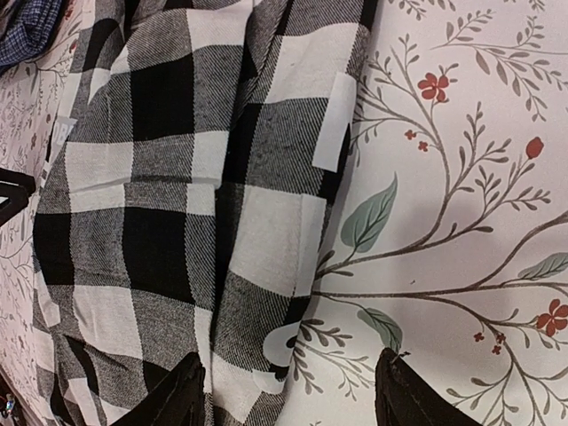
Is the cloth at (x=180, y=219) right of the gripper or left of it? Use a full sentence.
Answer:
Horizontally, the cloth at (x=180, y=219) is offset from the gripper to the left.
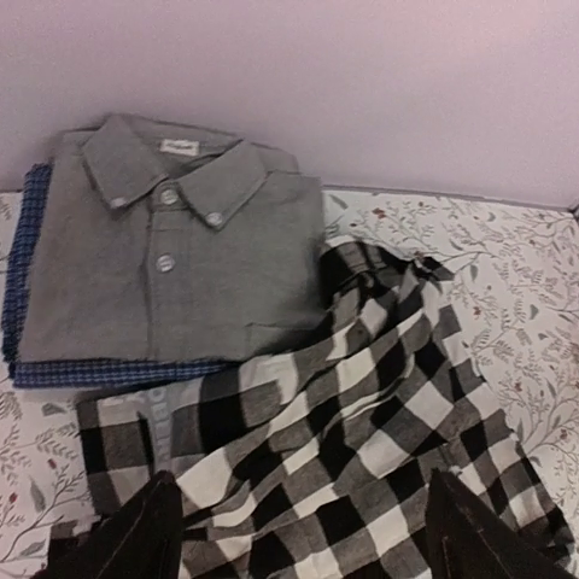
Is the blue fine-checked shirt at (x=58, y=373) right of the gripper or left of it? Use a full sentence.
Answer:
Horizontally, the blue fine-checked shirt at (x=58, y=373) is offset from the gripper to the left.
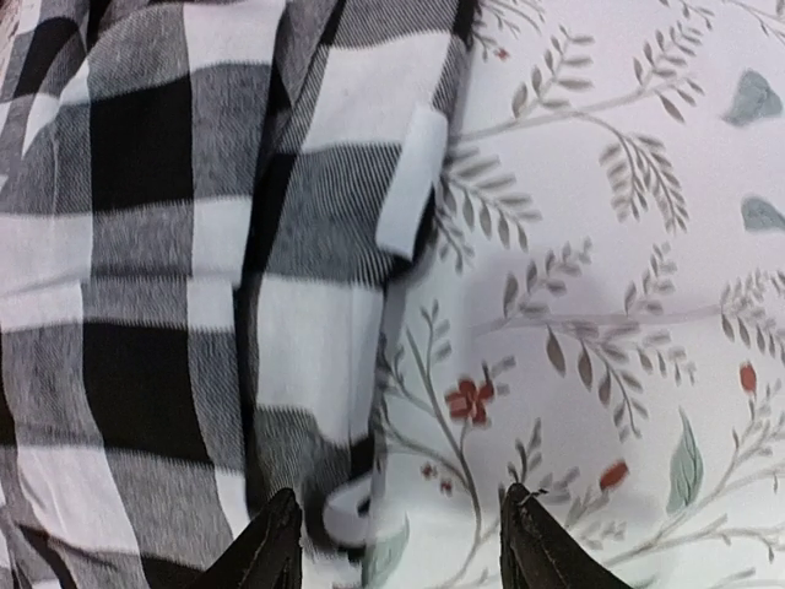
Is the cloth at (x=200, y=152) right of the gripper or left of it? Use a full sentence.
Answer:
Horizontally, the cloth at (x=200, y=152) is offset from the gripper to the left.
